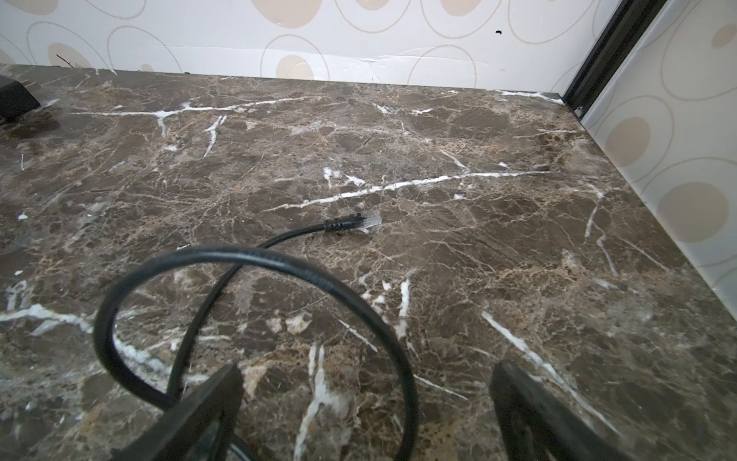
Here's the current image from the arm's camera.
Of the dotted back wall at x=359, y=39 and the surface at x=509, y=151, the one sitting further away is the dotted back wall at x=359, y=39.
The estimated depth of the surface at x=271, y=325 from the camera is 165 millimetres.
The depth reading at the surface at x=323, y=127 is 291 millimetres.
